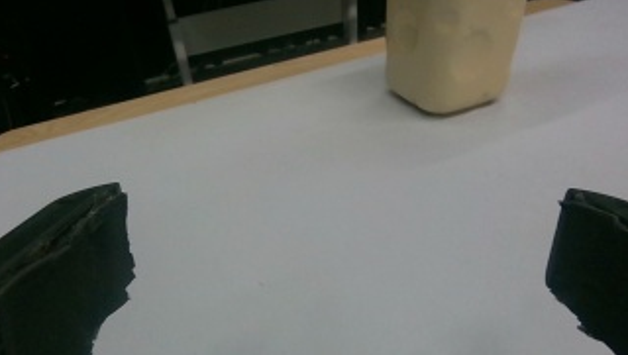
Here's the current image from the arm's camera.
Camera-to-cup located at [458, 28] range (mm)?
305 millimeters

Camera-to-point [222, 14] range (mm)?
1680 millimeters

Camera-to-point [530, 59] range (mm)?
436 millimeters

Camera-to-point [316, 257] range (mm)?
233 millimeters

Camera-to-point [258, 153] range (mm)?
326 millimeters

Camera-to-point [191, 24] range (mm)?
1645 millimeters

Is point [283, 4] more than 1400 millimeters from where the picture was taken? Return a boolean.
True

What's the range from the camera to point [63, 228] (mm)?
69 millimeters

